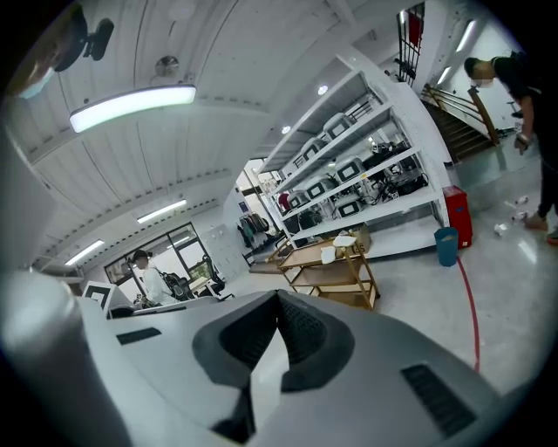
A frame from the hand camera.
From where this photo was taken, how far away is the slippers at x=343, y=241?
819 mm

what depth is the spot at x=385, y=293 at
921 mm

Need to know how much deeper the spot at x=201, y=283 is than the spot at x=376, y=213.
889 mm

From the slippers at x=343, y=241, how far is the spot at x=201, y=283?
2326 mm

